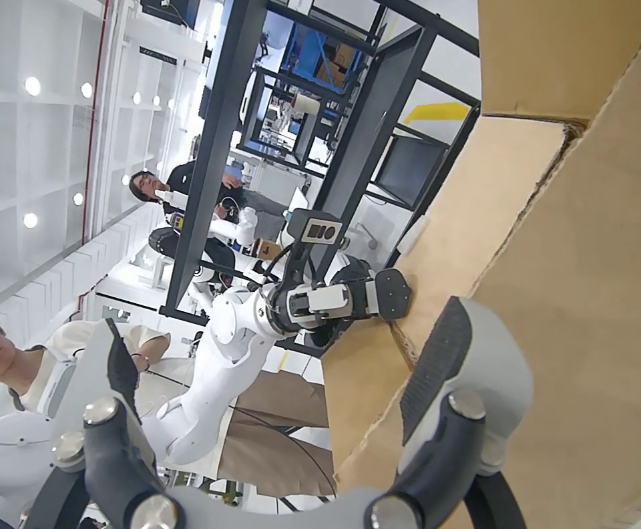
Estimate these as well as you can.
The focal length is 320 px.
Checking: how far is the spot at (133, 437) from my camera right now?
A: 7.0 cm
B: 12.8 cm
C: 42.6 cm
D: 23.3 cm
A: 7.0 cm

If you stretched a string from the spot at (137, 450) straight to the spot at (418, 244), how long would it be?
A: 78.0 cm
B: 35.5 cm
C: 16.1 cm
B: 35.5 cm

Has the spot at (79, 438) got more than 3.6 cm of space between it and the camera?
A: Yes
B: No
A: Yes

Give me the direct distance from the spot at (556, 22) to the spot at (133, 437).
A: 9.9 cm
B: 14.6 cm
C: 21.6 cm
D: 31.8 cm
D: 31.8 cm

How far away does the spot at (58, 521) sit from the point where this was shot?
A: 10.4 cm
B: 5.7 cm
B: 5.7 cm

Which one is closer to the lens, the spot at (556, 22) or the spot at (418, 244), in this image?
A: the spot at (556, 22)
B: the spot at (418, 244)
A: the spot at (556, 22)

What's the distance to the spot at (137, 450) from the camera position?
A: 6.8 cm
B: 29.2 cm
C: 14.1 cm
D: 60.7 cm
A: 6.8 cm

